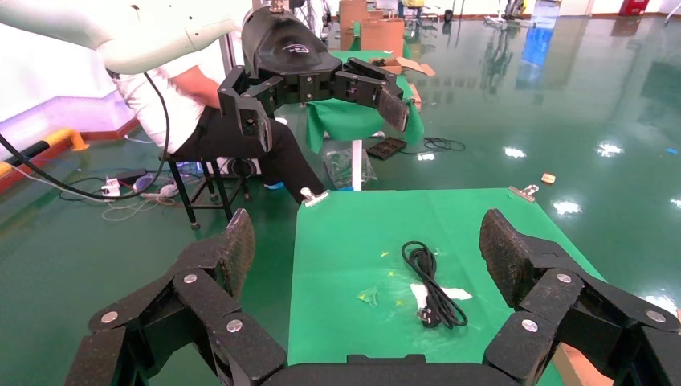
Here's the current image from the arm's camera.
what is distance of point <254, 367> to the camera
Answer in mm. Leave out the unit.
70
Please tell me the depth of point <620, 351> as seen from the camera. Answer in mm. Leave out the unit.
89
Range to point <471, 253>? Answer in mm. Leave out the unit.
750
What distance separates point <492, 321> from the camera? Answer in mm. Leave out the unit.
605
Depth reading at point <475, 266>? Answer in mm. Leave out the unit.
719
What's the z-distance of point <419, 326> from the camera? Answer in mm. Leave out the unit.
606
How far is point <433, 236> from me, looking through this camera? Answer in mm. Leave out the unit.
804
